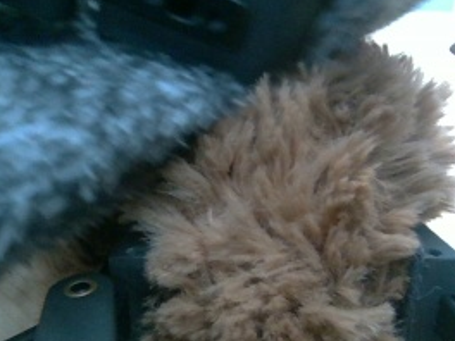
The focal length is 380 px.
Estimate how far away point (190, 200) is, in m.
0.076
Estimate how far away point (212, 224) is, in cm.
7.3
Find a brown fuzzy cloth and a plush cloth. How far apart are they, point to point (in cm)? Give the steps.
Brown fuzzy cloth: at (278, 219), depth ~ 7.2 cm
Plush cloth: at (19, 126), depth ~ 6.7 cm
Difference in the image plane ~ 5.0 cm
Depth difference = 7.2 - 6.7 = 0.5 cm
Total distance = sqrt(difference in the image plane**2 + depth difference**2) = sqrt(5.0**2 + 0.5**2) = 5.0 cm
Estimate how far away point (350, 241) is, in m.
0.071
